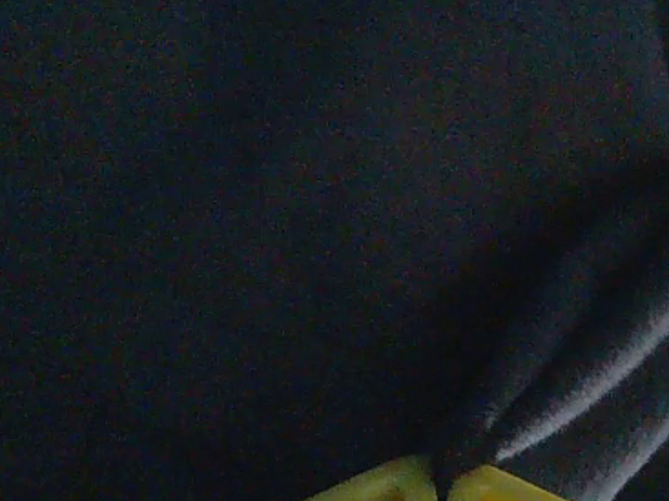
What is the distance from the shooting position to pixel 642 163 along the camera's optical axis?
0.121 m

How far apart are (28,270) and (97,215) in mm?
12

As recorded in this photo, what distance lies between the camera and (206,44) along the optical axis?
0.111 metres

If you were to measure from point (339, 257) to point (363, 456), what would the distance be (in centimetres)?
3.1

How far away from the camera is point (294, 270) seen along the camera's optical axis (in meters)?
0.110

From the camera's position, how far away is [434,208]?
11.4cm

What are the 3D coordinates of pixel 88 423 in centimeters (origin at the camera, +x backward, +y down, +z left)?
(-10.3, 2.4, 3.3)

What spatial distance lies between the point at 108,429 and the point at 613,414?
7.4 cm

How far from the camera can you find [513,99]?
0.385 feet

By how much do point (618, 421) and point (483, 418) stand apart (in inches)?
1.09

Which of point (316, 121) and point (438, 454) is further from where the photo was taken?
point (316, 121)

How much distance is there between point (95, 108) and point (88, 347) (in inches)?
1.33

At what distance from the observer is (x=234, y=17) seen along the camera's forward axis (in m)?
0.112

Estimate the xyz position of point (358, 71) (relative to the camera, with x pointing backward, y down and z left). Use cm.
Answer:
(-11.3, -2.8, -0.4)

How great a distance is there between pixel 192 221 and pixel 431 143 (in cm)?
3.9

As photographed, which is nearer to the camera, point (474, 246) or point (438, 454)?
point (438, 454)

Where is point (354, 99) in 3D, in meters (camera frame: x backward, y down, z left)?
(-0.112, -0.024, -0.003)

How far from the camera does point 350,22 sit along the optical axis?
113 mm

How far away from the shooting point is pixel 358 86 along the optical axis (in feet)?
0.368

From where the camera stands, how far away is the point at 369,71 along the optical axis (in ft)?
0.370
